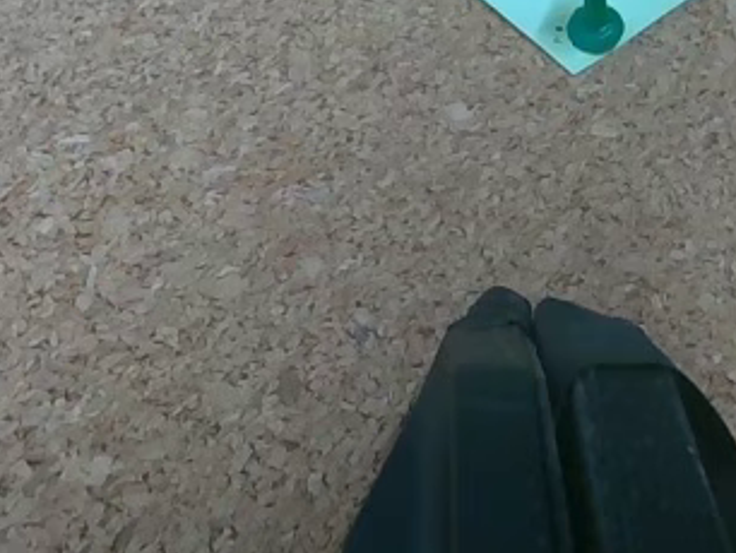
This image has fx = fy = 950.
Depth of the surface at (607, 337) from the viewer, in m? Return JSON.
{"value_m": 0.089}

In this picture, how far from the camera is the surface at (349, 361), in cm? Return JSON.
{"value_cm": 10.5}

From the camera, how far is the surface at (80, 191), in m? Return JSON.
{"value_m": 0.119}

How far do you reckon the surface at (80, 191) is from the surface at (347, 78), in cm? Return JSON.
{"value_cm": 3.7}

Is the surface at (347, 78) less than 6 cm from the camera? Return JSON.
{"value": false}

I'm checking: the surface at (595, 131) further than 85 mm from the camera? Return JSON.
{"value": true}

